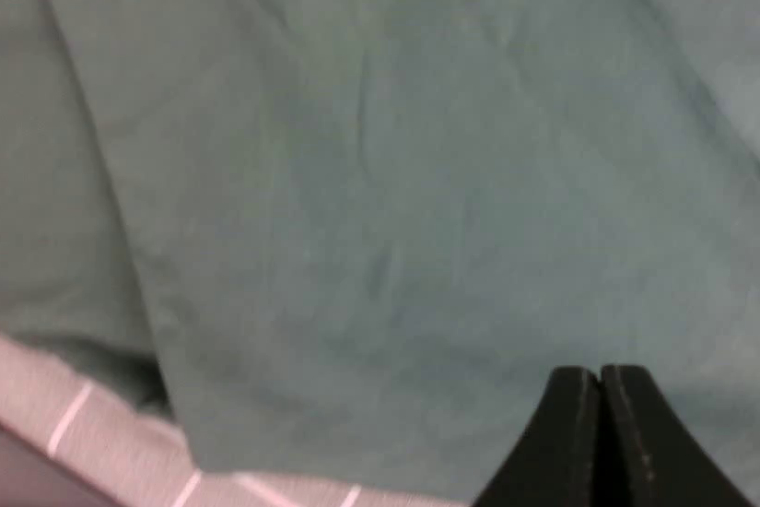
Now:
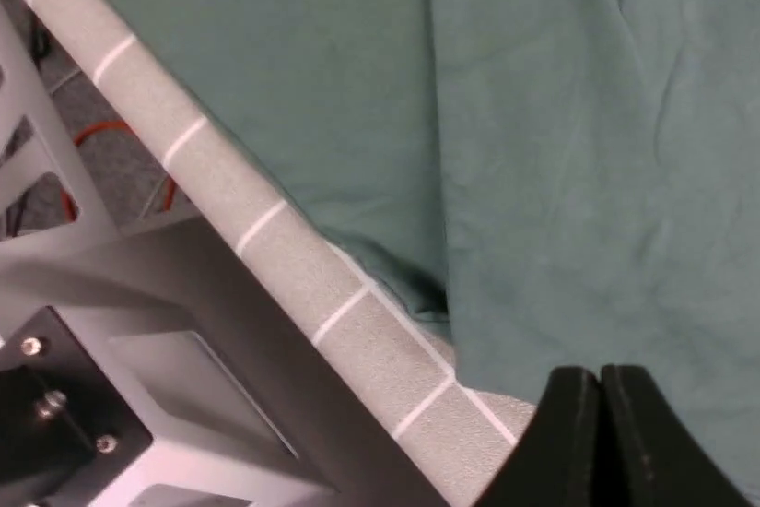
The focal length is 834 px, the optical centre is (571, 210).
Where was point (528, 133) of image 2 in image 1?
[221, 182]
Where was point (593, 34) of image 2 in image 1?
[269, 57]
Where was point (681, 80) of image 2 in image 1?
[376, 90]
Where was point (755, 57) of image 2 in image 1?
[449, 49]
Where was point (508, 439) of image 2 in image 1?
out of view
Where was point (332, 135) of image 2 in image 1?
[4, 230]
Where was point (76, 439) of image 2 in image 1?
out of view
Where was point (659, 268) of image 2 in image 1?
[396, 298]
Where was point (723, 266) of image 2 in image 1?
[463, 280]
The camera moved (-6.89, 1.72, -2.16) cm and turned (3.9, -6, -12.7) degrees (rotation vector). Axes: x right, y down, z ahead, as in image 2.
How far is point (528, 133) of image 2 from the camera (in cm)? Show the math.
Same point in image 1: (221, 182)
Lens distortion: small
Without the rotation = (221, 182) rotated by (-3.9, 6, 12.7) degrees = (328, 174)
Shift in x = 328 - 528 = -200 px
Pixels from centre = 328 - 571 = -243 px
Depth = (focal length * move right - pixels from centre * move ahead) / shift = (834 * (-6.89) - (-243) * (-2.16)) / (-200) = (-5746.26 - 524.88) / (-200) = -6271.14 / (-200) = 31.4 cm
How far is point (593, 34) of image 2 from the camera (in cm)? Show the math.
Same point in image 1: (269, 57)
Lens distortion: small
Without the rotation = (269, 57) rotated by (-3.9, 6, 12.7) degrees = (400, 68)
Shift in x = 400 - 593 = -193 px
Pixels from centre = 400 - 571 = -171 px
Depth = (focal length * move right - pixels from centre * move ahead) / shift = (834 * (-6.89) - (-171) * (-2.16)) / (-193) = (-5746.26 - 369.36) / (-193) = -6115.62 / (-193) = 31.7 cm
